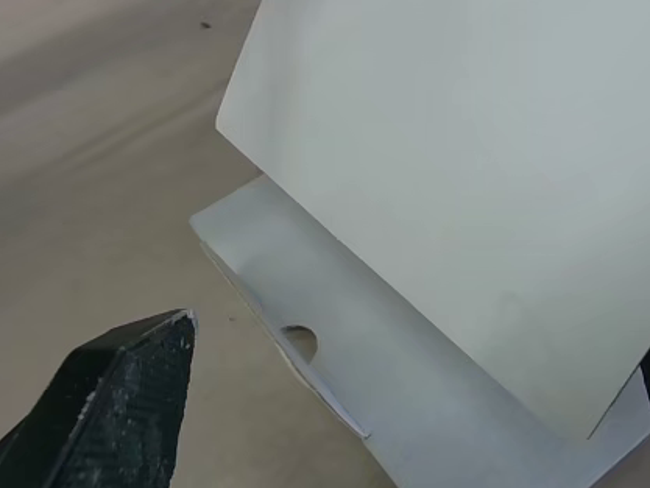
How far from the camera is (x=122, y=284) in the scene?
0.638 feet

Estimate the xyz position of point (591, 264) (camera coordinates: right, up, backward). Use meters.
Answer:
(0.039, -0.003, -0.088)

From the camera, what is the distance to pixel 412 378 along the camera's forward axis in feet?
0.454

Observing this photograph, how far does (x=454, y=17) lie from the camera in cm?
12.0

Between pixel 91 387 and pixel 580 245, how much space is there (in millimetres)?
69

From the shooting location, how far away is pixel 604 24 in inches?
3.82

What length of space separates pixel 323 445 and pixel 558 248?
7.1cm

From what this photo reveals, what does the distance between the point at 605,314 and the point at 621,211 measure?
15mm

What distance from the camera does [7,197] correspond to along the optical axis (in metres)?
0.252

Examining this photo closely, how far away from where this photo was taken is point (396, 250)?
0.122m

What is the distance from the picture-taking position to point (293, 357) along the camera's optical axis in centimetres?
15.4

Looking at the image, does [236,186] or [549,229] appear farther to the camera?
[236,186]

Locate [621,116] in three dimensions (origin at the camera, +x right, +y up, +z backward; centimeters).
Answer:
(4.4, 1.9, -8.9)

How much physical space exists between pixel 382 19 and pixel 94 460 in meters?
0.107

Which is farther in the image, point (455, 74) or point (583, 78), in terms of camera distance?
point (455, 74)

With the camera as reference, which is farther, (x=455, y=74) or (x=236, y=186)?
(x=236, y=186)

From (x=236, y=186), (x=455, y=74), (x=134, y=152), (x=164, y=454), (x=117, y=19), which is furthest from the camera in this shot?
(x=117, y=19)

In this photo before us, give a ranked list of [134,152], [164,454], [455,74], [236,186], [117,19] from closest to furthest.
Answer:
1. [164,454]
2. [455,74]
3. [236,186]
4. [134,152]
5. [117,19]

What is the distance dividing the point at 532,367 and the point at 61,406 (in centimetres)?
6.7

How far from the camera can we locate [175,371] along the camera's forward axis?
0.092 m

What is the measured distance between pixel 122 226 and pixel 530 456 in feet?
0.508

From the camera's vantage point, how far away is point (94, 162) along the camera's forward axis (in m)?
0.250

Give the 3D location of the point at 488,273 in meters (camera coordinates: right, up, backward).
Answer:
(0.028, -0.005, -0.103)
